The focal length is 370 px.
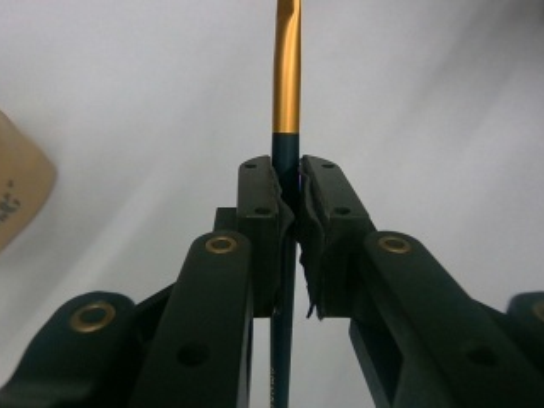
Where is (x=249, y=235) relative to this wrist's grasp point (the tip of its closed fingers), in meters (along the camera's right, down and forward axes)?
(-0.011, 0.005, -0.033)

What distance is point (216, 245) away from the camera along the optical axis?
74mm

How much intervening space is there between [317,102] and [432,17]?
102mm

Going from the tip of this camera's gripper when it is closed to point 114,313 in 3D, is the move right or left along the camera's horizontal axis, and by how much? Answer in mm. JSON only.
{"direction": "left", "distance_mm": 32}

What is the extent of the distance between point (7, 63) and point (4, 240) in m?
0.107

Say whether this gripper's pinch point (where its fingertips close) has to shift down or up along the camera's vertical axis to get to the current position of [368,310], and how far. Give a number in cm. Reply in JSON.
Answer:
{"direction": "down", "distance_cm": 2.0}

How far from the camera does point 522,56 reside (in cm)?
24.5

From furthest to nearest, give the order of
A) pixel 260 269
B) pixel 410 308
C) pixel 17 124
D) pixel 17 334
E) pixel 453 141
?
pixel 453 141, pixel 17 124, pixel 17 334, pixel 260 269, pixel 410 308

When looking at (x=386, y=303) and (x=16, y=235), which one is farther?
(x=16, y=235)

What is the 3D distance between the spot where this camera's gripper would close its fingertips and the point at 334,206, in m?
0.030

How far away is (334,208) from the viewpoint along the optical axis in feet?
0.269

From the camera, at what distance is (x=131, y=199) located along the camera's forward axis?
7.89 inches

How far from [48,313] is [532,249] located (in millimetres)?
270

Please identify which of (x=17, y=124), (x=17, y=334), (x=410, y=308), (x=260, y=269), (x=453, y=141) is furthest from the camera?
(x=453, y=141)

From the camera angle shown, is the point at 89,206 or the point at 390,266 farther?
the point at 89,206

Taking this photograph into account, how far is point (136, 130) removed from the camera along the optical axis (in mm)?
209

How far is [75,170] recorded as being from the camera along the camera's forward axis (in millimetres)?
200

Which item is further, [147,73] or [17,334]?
[147,73]

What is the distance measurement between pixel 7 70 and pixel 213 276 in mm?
222

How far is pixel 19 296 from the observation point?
7.25 inches

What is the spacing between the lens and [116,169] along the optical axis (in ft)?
0.666

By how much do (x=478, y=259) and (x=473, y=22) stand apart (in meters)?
0.156

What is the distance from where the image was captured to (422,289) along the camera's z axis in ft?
0.205

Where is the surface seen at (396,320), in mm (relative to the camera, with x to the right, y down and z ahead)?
(20, 19, 60)

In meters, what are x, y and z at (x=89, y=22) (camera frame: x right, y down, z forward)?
(-0.111, -0.110, 0.220)

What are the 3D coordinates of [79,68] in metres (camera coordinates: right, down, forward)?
(-0.114, -0.080, 0.213)
